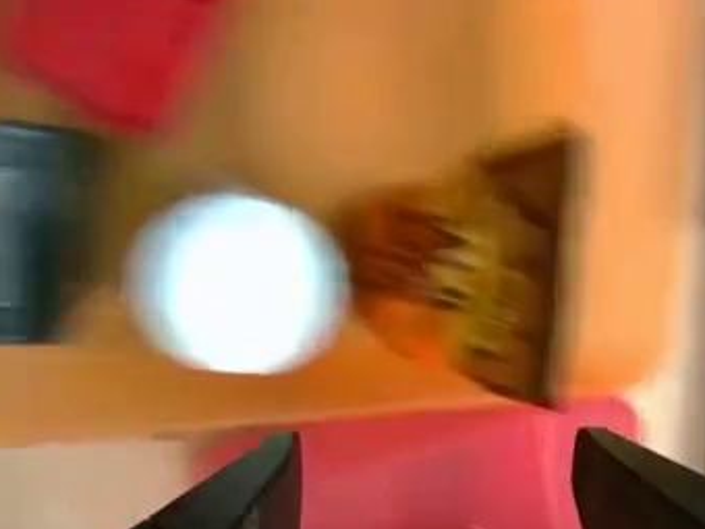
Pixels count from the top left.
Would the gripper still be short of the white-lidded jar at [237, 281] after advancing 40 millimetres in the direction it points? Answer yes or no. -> Yes.
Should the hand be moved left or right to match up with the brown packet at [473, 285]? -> Right.
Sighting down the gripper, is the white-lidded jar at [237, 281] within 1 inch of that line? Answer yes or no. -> No.
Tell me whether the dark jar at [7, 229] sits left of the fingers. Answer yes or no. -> Yes.
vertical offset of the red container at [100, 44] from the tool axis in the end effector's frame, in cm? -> 6.8 centimetres up.
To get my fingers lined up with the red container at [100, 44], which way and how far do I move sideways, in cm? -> 8.2 centimetres left.
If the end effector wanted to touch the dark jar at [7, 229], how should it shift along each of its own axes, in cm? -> 10.8 centimetres left; 2.5 centimetres up; 7.5 centimetres forward.
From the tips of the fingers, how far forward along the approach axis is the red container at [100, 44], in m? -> About 0.087 metres.
